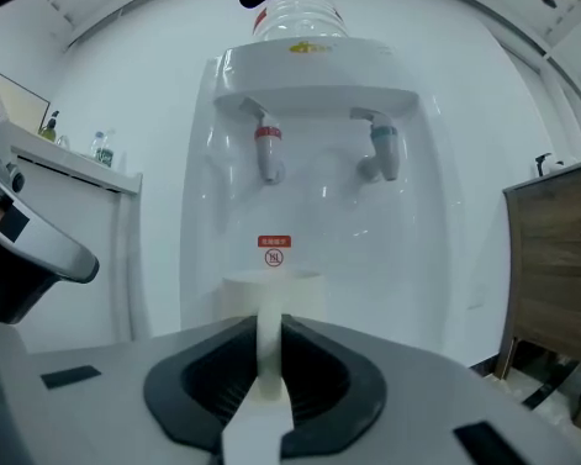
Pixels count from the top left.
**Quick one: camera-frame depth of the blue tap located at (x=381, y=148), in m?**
I'd estimate 0.146m.

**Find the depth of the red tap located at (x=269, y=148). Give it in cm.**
It's roughly 14.9cm from the lens.

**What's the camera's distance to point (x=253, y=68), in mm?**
It's roughly 170mm from the lens.

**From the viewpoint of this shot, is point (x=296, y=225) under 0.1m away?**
nope

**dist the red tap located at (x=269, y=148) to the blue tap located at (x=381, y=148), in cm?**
It comes to 9.8cm.

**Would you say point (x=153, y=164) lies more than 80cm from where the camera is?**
nope

